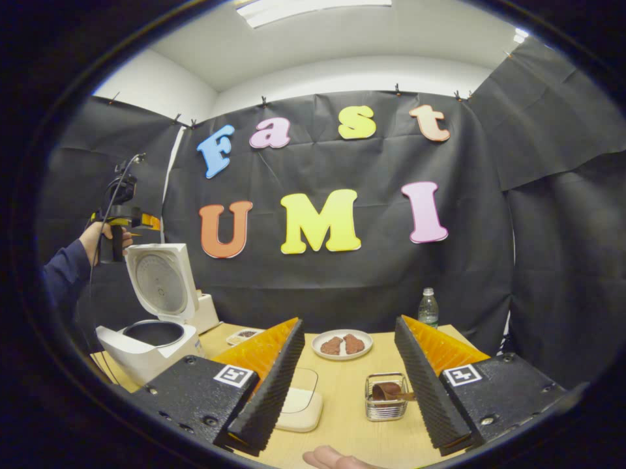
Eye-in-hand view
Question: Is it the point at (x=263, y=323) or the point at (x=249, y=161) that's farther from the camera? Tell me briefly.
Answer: Looks like the point at (x=249, y=161).

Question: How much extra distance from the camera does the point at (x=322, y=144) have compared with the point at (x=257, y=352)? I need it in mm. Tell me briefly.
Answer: By about 878 millimeters.

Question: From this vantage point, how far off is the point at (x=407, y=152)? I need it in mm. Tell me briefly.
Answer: Maybe 862 millimeters.

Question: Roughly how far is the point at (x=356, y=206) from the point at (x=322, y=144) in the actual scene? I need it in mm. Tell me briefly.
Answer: 414 millimeters

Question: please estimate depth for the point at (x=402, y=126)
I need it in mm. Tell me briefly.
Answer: Close to 891 millimeters.

